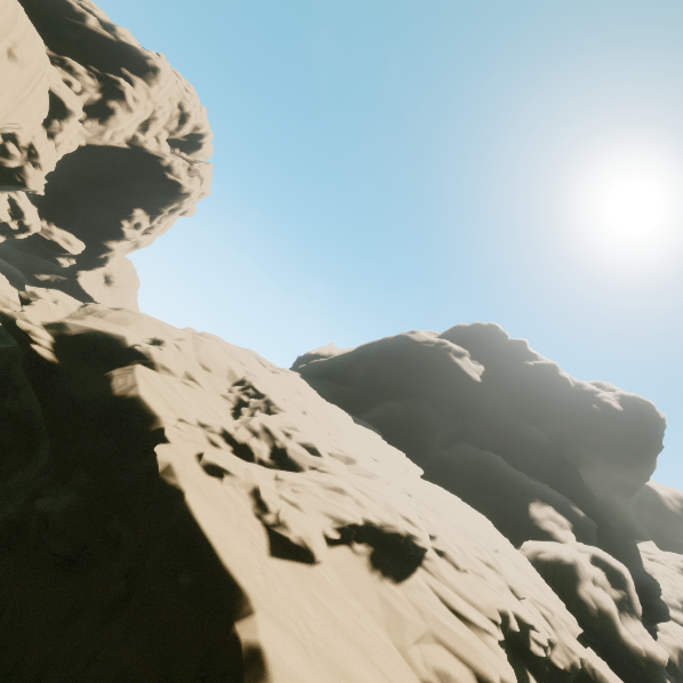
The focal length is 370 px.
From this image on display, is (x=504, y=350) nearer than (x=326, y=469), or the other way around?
(x=326, y=469)

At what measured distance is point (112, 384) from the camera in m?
13.0

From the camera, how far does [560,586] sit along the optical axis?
22.4 meters

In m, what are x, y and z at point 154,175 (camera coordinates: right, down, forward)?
(-27.91, -24.90, 54.90)

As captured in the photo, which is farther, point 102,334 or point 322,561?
point 102,334

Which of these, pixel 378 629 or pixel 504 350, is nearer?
pixel 378 629

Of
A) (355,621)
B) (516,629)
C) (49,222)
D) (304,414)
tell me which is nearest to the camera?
(355,621)

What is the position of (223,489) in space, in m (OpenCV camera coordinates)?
(-3.44, 4.32, 10.82)

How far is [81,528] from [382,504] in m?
9.05

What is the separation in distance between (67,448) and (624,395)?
2590 inches

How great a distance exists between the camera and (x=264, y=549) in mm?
9319

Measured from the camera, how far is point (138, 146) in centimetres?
5180

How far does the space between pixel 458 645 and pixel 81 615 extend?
904cm

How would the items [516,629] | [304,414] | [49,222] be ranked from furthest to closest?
[49,222] > [304,414] > [516,629]

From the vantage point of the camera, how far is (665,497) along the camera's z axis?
76.4m

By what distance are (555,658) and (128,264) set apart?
270 ft

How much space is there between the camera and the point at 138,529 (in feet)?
30.6

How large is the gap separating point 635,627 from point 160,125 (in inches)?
2826

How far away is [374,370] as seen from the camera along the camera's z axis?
163 ft

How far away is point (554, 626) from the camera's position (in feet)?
50.2

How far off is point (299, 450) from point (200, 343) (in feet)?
26.1

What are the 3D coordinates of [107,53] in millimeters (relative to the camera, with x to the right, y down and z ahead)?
(-27522, -34043, 43095)

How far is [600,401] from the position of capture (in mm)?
51468
